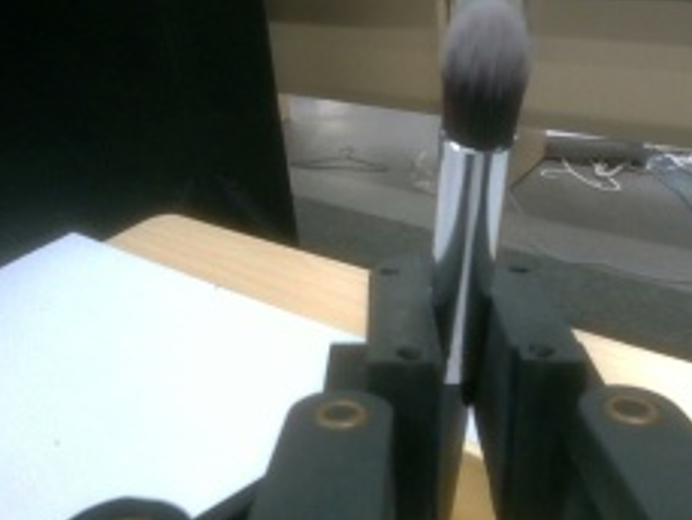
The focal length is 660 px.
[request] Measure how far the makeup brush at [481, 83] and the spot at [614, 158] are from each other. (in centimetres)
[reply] Just about 219.8 centimetres.
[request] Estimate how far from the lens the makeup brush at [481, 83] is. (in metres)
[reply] The camera is 0.070 metres from the makeup brush at [481, 83].
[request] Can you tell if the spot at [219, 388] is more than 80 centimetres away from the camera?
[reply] No
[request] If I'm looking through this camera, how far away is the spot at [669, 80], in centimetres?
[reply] It's about 130.0 centimetres away.
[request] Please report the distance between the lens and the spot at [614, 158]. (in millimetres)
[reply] 2071 millimetres or so.
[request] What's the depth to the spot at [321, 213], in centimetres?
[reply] I'd say 191.9 centimetres.
